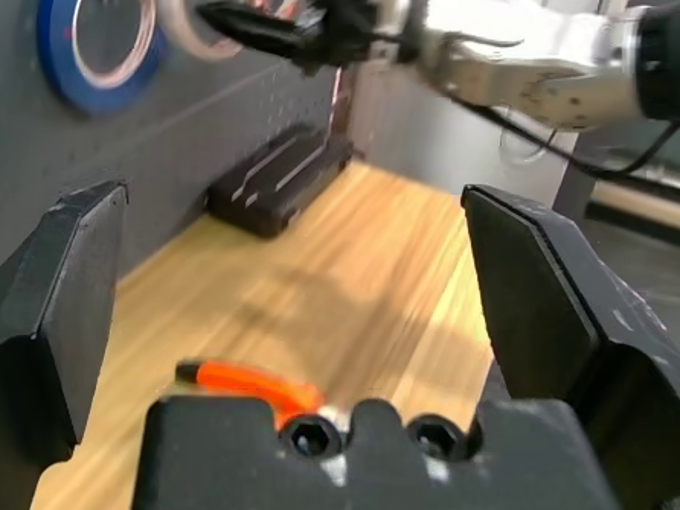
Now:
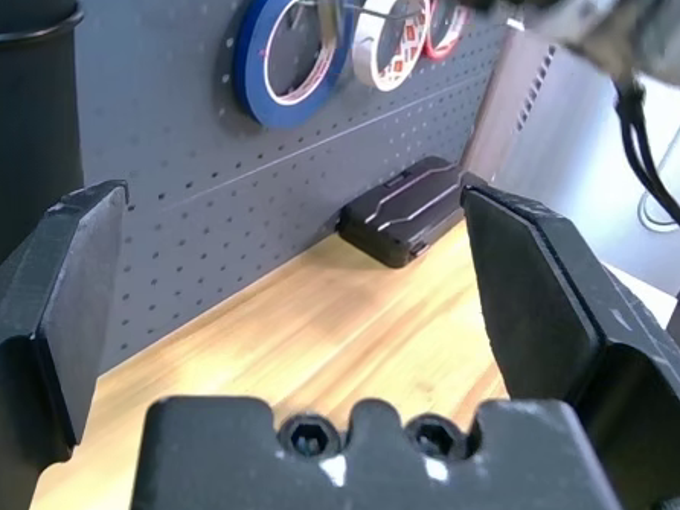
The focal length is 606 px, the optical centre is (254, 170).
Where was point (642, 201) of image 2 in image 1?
[502, 141]
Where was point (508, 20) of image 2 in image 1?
out of view
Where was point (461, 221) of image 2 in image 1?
[332, 183]
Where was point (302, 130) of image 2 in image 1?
[135, 111]
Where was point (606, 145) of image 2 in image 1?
hidden
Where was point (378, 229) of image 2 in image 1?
[247, 203]
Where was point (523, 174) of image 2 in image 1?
[396, 129]
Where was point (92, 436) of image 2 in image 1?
out of view
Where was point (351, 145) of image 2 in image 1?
[203, 121]
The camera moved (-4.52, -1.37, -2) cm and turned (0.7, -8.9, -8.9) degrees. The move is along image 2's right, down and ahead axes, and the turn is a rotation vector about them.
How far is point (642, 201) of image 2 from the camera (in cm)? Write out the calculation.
Match in image 1: (502, 141)
Lens distortion: small
With the camera's turn undone = (502, 141) rotated by (-0.7, 8.9, 8.9) degrees = (621, 196)
Disparity in x = 621 − 642 = -21 px
Pixels from centre = 621 − 254 = 367 px
Depth = (focal length × move right − pixels from centre × move ahead) ÷ disparity = (606 × (-4.52) − 367 × (-2)) ÷ (-21) = (-2739.12 − (-734)) ÷ (-21) = -2005.12 ÷ (-21) = 95.5 cm
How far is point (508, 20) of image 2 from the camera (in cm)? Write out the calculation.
Match in image 1: out of view, so can't triangulate
Estimated depth ≈ 75.7 cm
